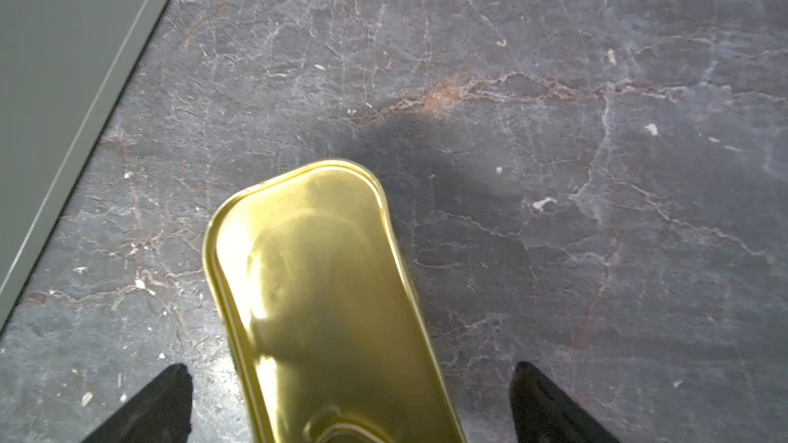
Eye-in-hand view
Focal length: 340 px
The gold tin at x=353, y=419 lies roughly 0.3 in from the fingertips.
